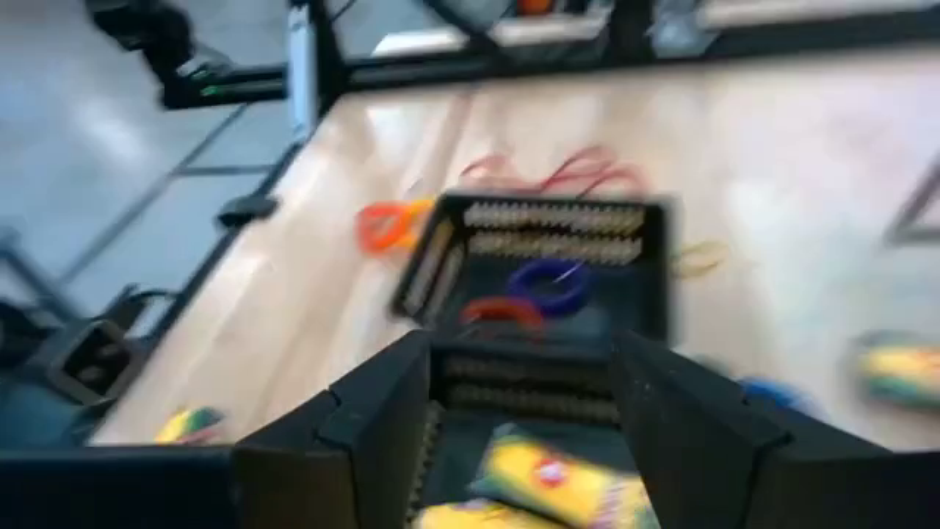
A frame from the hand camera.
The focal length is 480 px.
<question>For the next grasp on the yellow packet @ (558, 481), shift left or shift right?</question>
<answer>Right</answer>
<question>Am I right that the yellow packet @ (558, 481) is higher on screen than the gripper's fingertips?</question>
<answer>No</answer>
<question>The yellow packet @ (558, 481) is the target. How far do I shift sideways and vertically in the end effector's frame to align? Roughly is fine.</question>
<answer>Right 3 centimeters, then down 11 centimeters</answer>
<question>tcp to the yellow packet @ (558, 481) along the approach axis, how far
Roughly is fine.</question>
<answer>7 centimeters</answer>
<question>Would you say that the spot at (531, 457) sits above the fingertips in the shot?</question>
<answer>No</answer>
